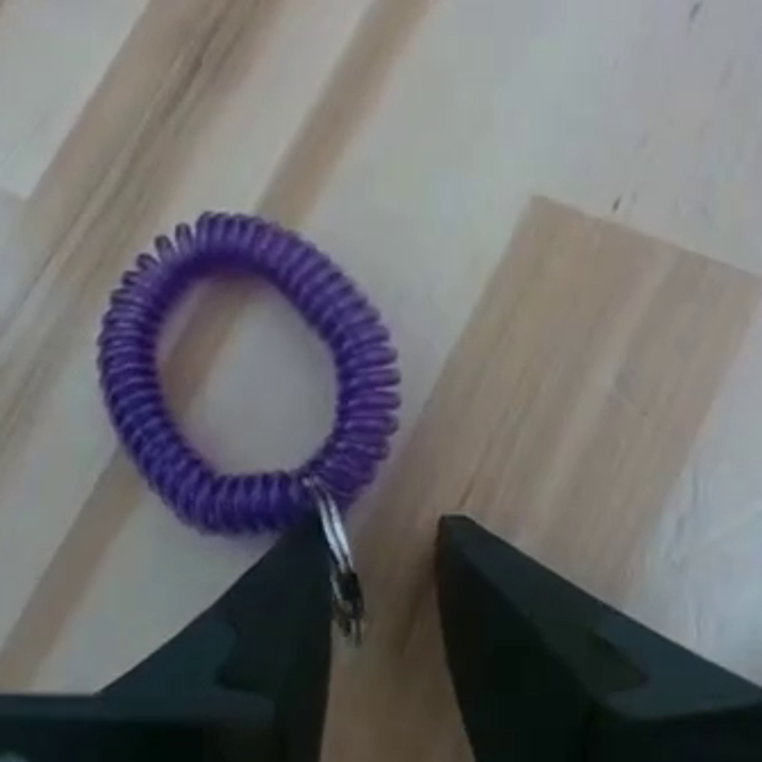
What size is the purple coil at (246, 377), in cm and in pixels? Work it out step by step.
True size ~ 4.3 cm
Edge pixels: (144, 471), (350, 282)
Size in pixels = sqrt((350 - 144)**2 + (471 - 282)**2) = 280 px
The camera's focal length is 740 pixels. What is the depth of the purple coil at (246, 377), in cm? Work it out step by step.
Depth = focal length * true size / size in pixels = 740 * 4.3 / 280 = 11.4 cm
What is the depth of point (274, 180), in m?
0.131
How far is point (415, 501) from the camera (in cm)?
11.3
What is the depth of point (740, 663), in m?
0.099
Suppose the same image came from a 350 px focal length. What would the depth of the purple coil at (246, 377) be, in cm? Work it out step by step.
Depth = focal length * true size / size in pixels = 350 * 4.3 / 280 = 5.4 cm
